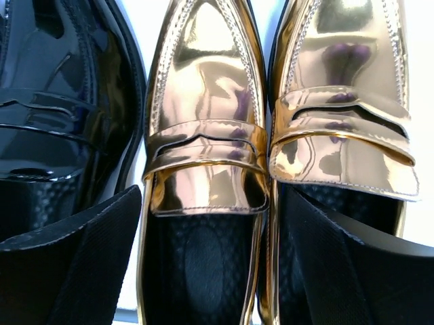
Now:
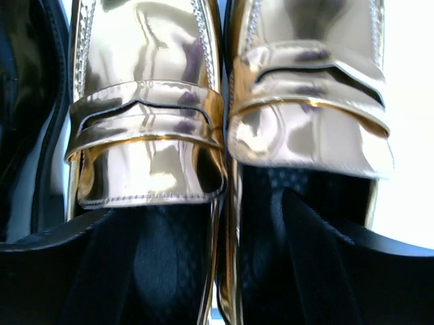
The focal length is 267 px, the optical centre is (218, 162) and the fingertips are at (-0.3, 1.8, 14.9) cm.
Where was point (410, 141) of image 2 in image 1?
out of view
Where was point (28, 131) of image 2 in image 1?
[113, 156]
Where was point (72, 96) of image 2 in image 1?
[147, 130]
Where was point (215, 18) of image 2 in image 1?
[261, 70]
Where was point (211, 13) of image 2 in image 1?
[257, 66]
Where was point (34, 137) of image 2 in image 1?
[116, 160]
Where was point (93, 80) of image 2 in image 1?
[166, 118]
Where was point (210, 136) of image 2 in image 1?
[256, 162]
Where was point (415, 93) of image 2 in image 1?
out of view
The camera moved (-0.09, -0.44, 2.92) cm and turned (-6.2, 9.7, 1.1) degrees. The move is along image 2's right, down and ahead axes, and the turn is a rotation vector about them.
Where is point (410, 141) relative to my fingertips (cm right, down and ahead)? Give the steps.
Same point in image 1: out of view, so can't triangulate
Estimated depth ~ 18.9 cm
Right of the camera ~ 13.9 cm
Down from the camera ~ -1.5 cm
Offset = (right, down, depth) - fingertips = (13.9, -1.5, 18.9) - (-0.3, 1.8, 14.9) = (14.2, -3.3, 4.0) cm
Is that point where the fingertips would close? no
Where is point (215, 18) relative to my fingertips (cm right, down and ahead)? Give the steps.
Same point in image 1: (261, 70)
Lens distortion: small
Corrected for the turn = (261, 70) rotated by (6.2, -9.7, -1.1) degrees = (214, 37)
Disparity in y = 37 - 18 = 19 px
Pixels from centre = 37 - 162 = -125 px
Depth = (focal length * move down - pixels from centre * move ahead) / disparity = (267 * (-0.44) - (-125) * 2.92) / 19 = (-117.48 - (-365)) / 19 = 247.52 / 19 = 13.0 cm
Right of the camera = (x - centre x) * depth / focal length = (215 - 218) * 13.0 / 267 = -0.1 cm
Down from the camera = (y - centre y) * depth / focal length = (18 - 162) * 13.0 / 267 = -7.0 cm
Offset = (right, down, depth) - fingertips = (-0.1, -7.0, 13.0) - (-0.3, 1.8, 14.9) = (0.2, -8.8, -1.9) cm
Is that point where the fingertips would close? no
